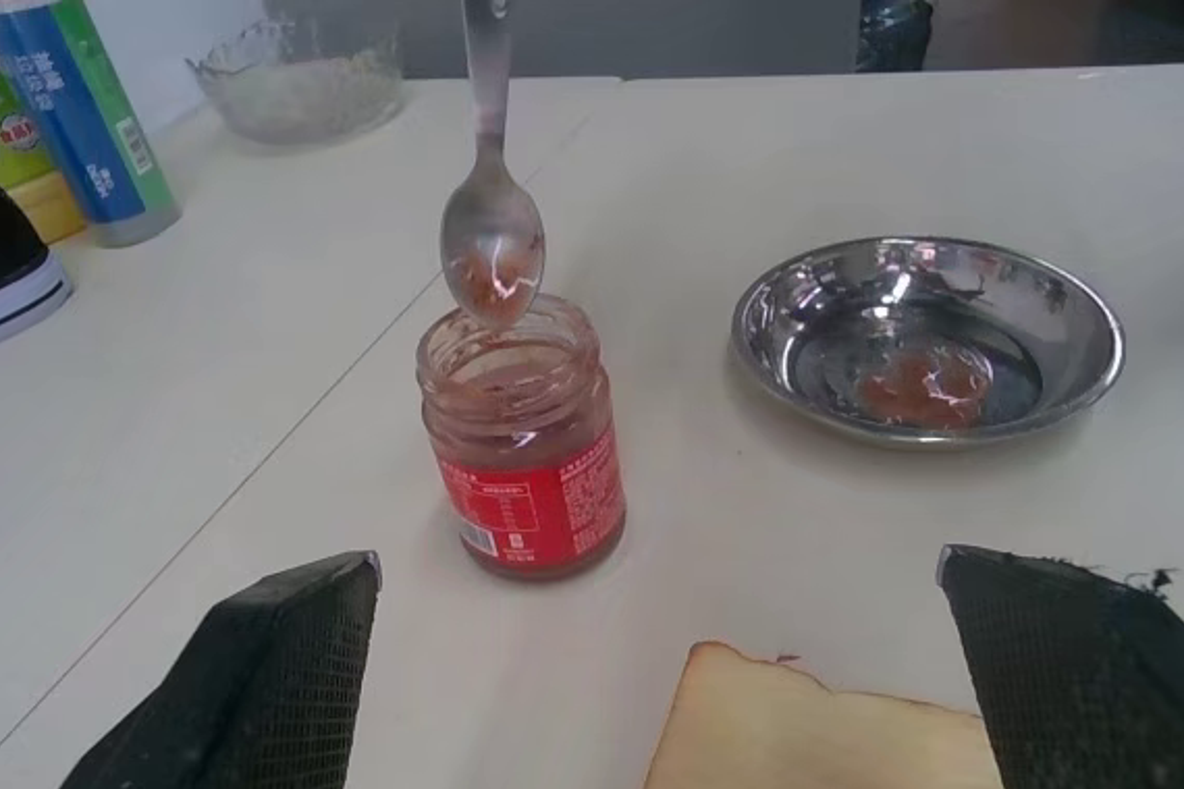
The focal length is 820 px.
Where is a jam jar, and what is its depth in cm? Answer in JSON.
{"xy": [518, 403], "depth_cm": 22.6}
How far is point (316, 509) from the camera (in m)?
0.309
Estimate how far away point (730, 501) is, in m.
0.288
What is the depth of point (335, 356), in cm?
38.9
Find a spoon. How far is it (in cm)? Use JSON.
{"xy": [491, 219], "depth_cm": 20.6}
